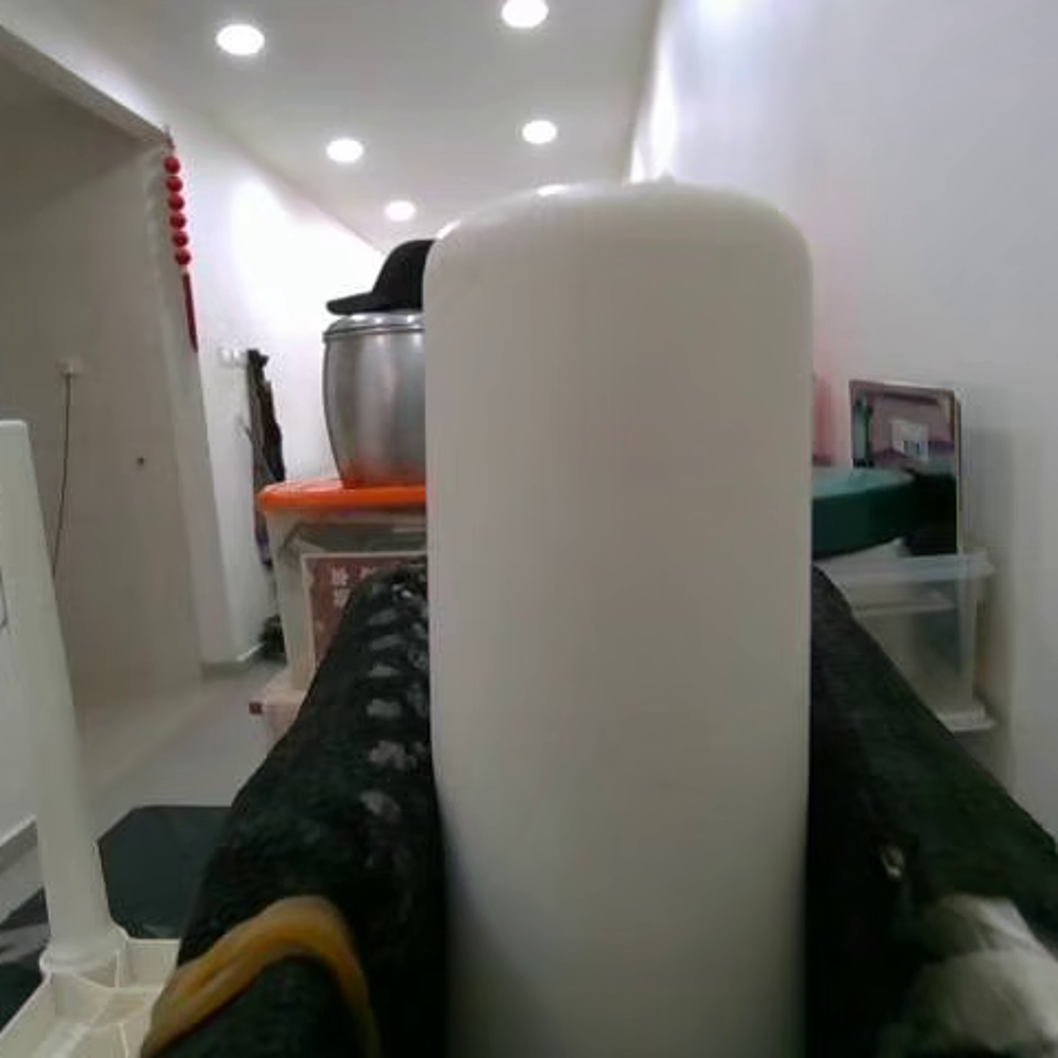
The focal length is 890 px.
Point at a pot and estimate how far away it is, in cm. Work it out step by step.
Location: (375, 413)
Opposite edges: (374, 314), (374, 486)
Size in the image = 486 - 314 = 172 px
Physical size ≈ 23.0 cm
Depth = focal length · physical size / size in the image = 890 · 23.0 / 172 = 119.0 cm
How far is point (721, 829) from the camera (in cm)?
6.0
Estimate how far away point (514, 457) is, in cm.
6.0
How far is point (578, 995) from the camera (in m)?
0.060
